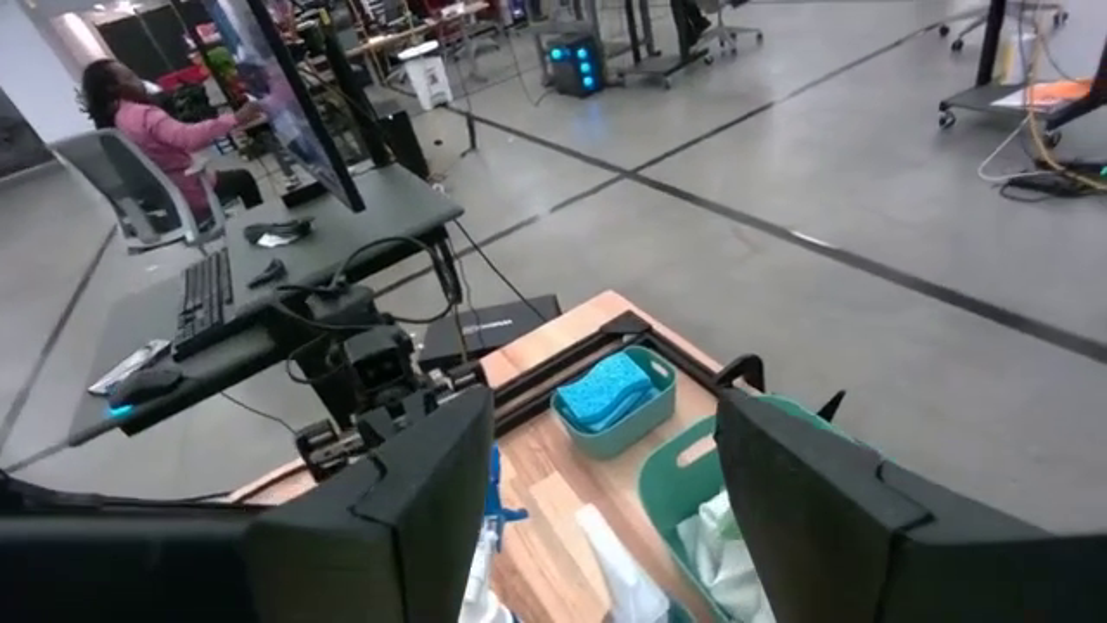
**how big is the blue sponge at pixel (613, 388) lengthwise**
I'd guess 110 mm.

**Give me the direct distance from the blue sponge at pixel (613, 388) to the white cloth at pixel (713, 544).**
Close to 237 mm.

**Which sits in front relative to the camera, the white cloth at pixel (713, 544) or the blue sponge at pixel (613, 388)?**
The nearer one is the white cloth.

